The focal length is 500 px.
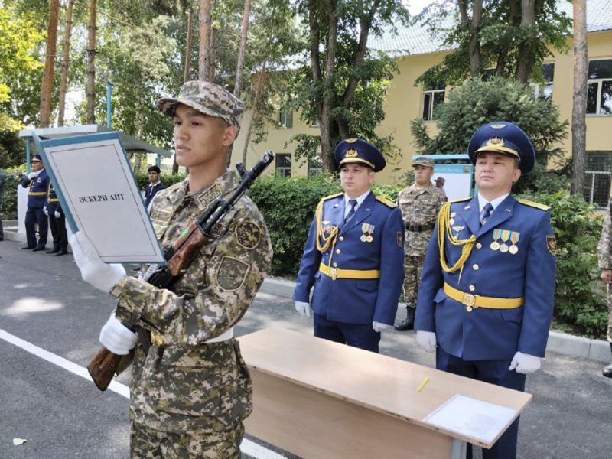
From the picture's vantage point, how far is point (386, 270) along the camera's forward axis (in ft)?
11.3

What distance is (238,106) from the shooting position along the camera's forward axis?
70.4 inches

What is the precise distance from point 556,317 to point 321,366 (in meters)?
4.26

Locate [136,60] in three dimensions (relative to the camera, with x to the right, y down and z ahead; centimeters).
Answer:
(-818, -818, 2422)

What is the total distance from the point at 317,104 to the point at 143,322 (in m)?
17.8

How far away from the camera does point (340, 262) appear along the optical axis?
3.55 metres

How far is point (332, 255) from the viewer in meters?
3.61

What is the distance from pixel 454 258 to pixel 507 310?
40 cm

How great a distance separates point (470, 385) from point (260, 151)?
2859 centimetres

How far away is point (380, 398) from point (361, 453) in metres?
0.38

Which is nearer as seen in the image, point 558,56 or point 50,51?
point 50,51

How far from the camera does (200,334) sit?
1.46 meters

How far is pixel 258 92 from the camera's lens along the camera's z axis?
2527cm

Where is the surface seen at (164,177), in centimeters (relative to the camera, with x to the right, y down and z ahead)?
(-379, -139, 1346)

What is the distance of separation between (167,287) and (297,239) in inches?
258

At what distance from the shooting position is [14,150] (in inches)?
1323

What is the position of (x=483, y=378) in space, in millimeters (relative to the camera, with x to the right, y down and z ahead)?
(996, 837, 2822)

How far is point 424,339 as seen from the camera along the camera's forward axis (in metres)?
2.94

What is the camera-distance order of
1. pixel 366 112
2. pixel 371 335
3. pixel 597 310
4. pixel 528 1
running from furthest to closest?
pixel 366 112
pixel 528 1
pixel 597 310
pixel 371 335

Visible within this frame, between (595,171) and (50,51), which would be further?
(595,171)

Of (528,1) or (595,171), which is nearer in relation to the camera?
(528,1)

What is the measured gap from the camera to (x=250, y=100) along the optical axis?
27203mm

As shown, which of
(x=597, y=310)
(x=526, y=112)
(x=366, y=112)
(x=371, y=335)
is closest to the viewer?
(x=371, y=335)
